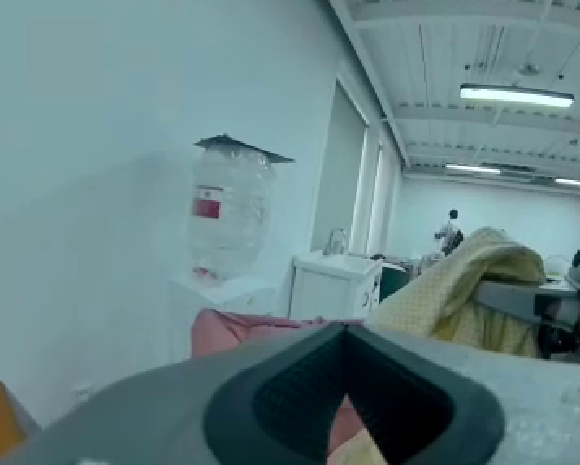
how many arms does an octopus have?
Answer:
an octopus has eight arms.
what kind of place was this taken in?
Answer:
it looks like an indoor workspace or lab with white walls and strip lights on the ceiling.
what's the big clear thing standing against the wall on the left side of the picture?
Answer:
it's a large plastic water bottle, the kind used on a water dispenser.
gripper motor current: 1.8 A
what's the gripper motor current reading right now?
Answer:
1.8 A
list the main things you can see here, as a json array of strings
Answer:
["water bottle", "yellow patterned cloth", "pink cloth", "white cabinet", "faucet", "ceiling lights", "gripper"]
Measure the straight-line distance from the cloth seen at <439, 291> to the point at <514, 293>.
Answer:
~0.07m.
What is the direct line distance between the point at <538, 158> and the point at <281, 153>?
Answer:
~4.58m.
